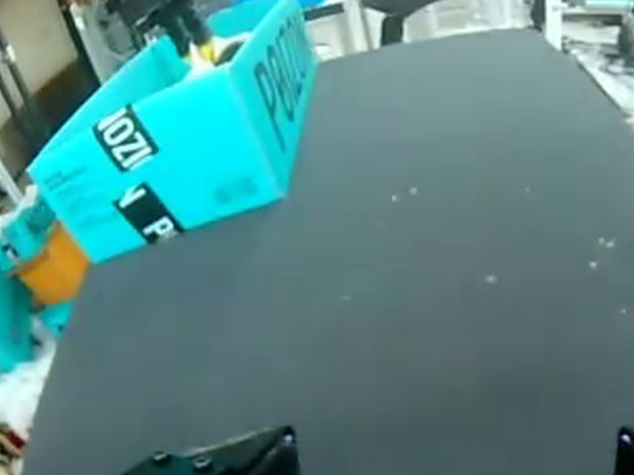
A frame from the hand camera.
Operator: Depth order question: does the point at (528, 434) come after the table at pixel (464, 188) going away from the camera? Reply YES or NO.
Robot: NO.
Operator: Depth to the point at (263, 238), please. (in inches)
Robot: Depth: 16.9 in.
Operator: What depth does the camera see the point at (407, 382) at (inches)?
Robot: Around 10.6 in.
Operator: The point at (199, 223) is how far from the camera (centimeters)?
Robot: Approximately 48.4 cm.
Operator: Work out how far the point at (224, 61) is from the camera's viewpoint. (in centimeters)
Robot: Depth: 52.7 cm.
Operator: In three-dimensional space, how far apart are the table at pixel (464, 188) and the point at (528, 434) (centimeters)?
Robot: The distance is about 23.5 cm.
